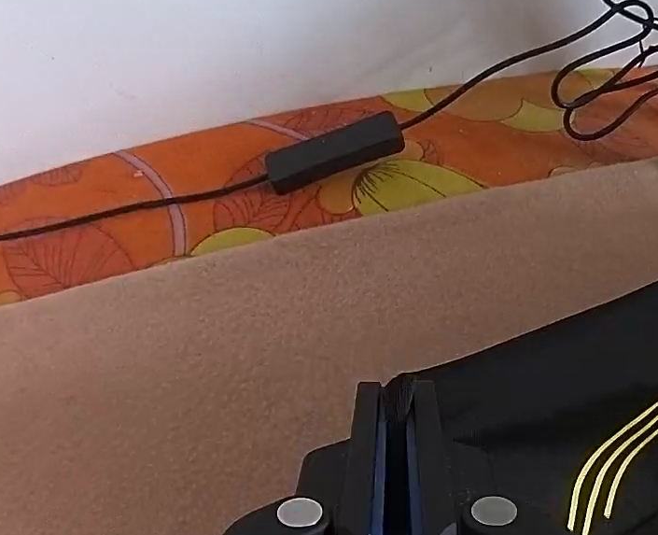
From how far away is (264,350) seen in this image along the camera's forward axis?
0.226m

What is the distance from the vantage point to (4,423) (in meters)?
0.213

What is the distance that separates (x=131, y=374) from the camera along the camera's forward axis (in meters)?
0.224

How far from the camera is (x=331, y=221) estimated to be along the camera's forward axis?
0.270 metres

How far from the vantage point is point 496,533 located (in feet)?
0.225

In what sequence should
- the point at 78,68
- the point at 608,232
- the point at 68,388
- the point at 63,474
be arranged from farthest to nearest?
1. the point at 78,68
2. the point at 608,232
3. the point at 68,388
4. the point at 63,474

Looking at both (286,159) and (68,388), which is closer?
(68,388)

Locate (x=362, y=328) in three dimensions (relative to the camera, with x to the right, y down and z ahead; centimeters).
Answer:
(1.3, 2.4, 22.8)

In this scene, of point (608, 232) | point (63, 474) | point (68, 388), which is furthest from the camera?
point (608, 232)

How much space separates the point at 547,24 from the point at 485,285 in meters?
0.186

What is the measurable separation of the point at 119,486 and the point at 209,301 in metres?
0.088

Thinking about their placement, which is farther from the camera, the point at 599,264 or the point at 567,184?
the point at 567,184

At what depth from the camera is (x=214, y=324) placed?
236 millimetres

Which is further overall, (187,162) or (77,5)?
(187,162)

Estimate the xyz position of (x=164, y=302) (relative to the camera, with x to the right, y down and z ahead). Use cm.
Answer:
(-7.2, 1.6, 24.5)

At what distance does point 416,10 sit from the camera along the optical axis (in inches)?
11.56

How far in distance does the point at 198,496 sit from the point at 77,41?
22.9 centimetres

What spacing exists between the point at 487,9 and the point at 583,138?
93mm

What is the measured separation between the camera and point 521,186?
0.881 feet

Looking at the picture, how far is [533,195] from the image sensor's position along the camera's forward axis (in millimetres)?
264

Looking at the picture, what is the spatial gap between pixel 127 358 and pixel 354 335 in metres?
0.096

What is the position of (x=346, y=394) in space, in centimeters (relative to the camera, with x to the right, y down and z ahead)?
(0.6, 4.7, 21.0)

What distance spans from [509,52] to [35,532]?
352 mm
